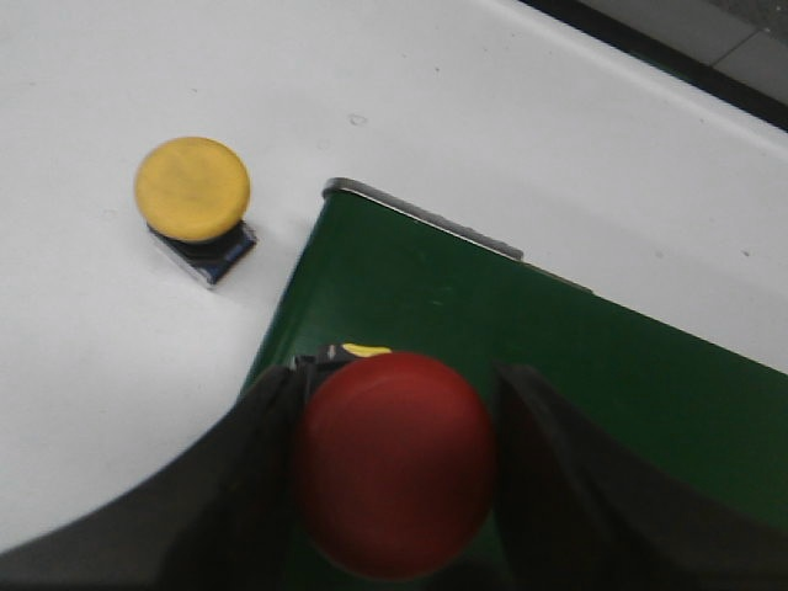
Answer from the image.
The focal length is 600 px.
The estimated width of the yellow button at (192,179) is 37 mm.
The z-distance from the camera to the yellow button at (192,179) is 209 mm.
